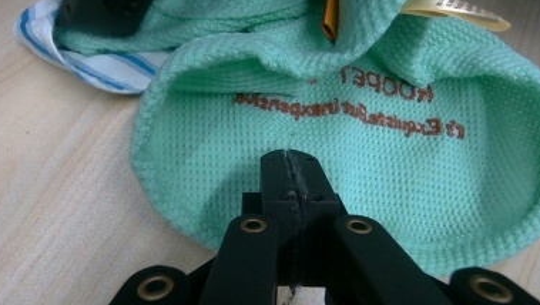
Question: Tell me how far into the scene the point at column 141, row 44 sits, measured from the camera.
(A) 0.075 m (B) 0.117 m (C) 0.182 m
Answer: B

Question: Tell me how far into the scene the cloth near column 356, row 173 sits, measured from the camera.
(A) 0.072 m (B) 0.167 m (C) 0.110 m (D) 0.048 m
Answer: C

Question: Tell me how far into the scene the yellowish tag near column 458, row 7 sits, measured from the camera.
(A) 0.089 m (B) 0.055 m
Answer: A

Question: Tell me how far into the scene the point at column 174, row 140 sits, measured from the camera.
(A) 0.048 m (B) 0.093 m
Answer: B

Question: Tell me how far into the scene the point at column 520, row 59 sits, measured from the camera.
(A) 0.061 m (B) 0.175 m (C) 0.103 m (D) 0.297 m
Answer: C

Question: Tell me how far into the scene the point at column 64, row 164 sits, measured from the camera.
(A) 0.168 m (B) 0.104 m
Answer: B

